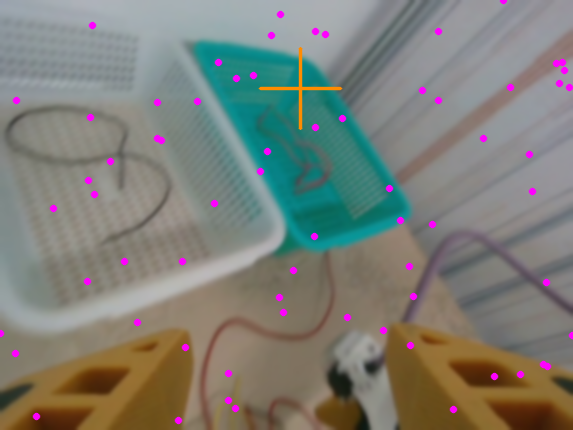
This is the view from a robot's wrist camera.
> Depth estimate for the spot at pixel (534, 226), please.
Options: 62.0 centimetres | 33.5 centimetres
62.0 centimetres
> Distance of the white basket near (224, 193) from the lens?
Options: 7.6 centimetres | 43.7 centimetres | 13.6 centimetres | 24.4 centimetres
43.7 centimetres
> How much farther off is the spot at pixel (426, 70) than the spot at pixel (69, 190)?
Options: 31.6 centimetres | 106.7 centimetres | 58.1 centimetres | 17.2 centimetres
31.6 centimetres
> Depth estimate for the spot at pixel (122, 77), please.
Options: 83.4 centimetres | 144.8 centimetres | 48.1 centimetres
48.1 centimetres
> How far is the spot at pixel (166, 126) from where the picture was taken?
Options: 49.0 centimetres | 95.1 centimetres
49.0 centimetres
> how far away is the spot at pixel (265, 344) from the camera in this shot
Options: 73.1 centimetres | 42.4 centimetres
42.4 centimetres
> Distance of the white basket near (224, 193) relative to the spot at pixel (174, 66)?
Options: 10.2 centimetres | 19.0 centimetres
19.0 centimetres
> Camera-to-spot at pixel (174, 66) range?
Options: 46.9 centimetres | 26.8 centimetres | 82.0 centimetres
46.9 centimetres
